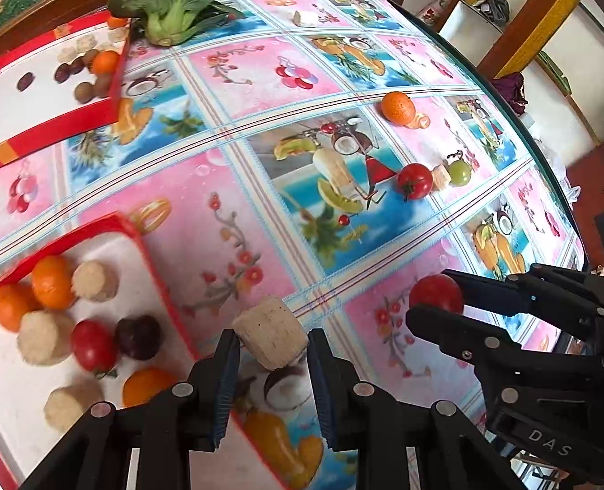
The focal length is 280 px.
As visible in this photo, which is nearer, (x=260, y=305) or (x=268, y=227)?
(x=260, y=305)

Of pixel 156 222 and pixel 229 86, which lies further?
pixel 229 86

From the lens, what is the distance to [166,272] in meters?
0.166

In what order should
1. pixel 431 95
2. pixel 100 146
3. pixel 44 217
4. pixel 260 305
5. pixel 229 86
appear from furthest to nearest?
pixel 431 95 > pixel 229 86 > pixel 100 146 > pixel 44 217 > pixel 260 305

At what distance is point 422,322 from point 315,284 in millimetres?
81

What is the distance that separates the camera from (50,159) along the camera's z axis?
0.167 m

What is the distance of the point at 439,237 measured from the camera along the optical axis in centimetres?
22.6

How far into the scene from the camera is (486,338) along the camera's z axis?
94mm

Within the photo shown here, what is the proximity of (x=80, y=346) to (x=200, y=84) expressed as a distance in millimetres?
244

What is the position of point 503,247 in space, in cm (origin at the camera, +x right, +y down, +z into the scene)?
(22.4, -0.2, 24.8)

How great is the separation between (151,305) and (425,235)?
0.713 ft

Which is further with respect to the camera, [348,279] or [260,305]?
[348,279]

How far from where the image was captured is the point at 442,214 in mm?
236

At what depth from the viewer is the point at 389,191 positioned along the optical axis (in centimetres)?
22.8

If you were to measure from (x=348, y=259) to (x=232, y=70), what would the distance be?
0.720ft

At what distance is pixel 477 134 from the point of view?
1.010 ft

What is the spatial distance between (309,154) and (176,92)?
0.466 feet

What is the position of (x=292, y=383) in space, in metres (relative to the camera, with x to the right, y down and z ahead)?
(-0.004, 0.088, 0.162)

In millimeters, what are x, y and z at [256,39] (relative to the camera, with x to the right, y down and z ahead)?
(-46, -252, 268)

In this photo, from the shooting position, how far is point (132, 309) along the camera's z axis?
0.149 meters

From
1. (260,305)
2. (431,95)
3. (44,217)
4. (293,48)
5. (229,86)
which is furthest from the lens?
(431,95)

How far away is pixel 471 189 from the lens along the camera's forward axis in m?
0.261

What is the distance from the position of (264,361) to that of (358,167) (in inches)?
7.04
